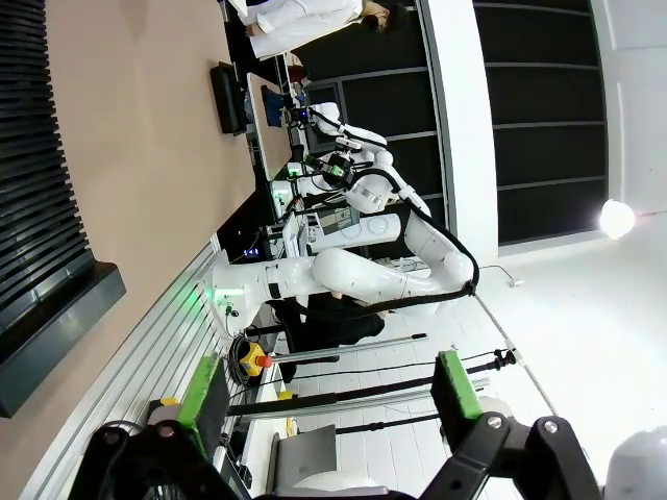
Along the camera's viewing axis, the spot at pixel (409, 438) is 2.96 m out.
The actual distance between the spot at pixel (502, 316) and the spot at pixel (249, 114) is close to 3.63 m.
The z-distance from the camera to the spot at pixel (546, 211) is 5.18 m.
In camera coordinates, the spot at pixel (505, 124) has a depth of 4.67 m.
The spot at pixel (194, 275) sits 0.91 m from the camera.
